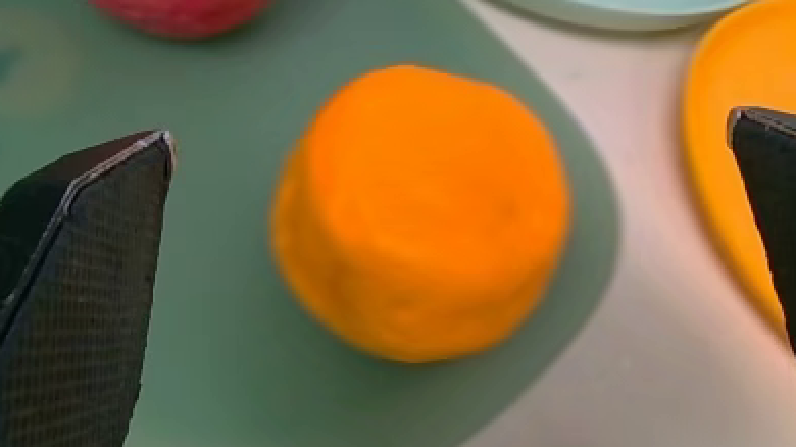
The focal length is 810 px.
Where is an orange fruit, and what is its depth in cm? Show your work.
Position in the image: (419, 207)
Endpoints: (357, 345), (487, 84)
Span in pixels = sqrt((487 - 357)^2 + (345 - 84)^2) = 292 px
Actual span: about 6.9 cm
Depth = focal length * actual span / span in pixels = 810 * 6.9 / 292 = 19.1 cm
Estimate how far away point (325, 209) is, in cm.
17.6
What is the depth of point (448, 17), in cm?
29.3
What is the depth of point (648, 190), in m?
0.26
